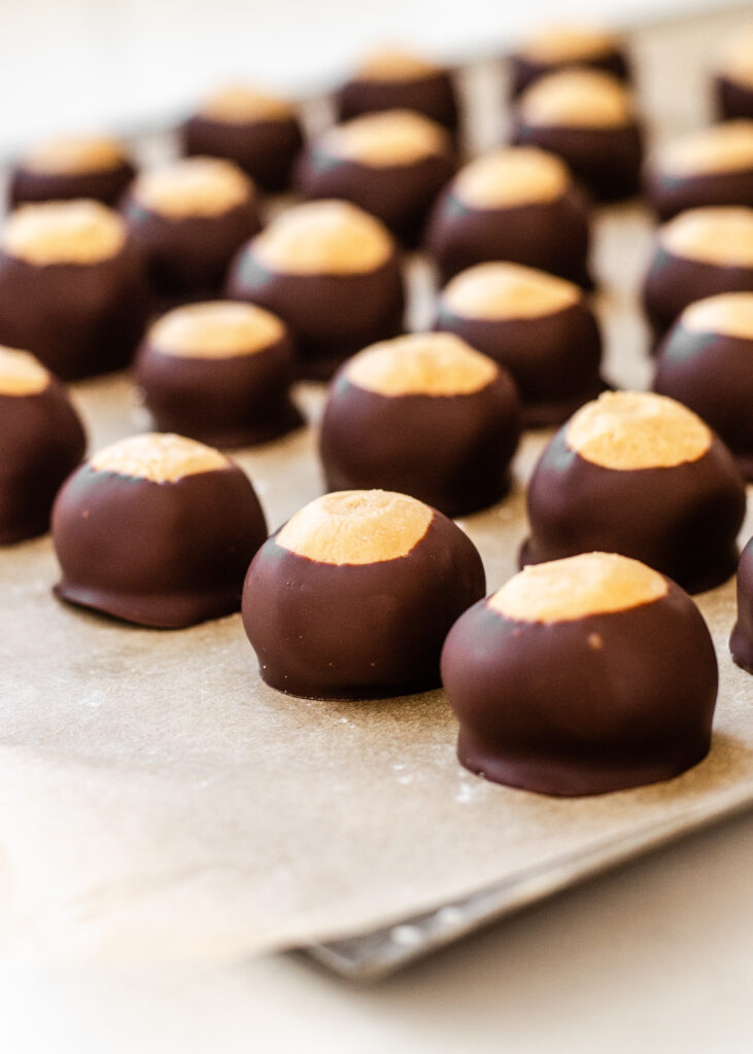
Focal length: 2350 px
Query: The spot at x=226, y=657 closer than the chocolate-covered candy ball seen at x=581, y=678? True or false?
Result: false
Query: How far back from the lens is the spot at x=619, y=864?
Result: approximately 10.5 in
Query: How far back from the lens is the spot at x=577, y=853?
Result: approximately 10.5 in
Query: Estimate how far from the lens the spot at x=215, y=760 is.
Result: approximately 11.6 in
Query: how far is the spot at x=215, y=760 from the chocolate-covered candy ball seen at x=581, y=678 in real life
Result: approximately 2.0 in
